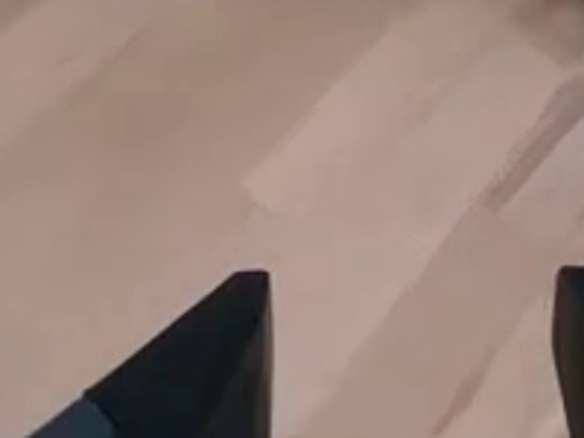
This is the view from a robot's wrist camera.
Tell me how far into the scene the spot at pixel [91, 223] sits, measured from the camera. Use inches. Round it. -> It's roughly 17 in from the lens.
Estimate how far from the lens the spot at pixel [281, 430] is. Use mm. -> I'd estimate 416 mm.
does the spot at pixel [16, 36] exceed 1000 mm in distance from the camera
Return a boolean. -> false
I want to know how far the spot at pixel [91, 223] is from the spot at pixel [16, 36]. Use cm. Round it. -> My estimate is 11 cm.
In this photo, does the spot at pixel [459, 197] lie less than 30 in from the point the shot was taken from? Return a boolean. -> true
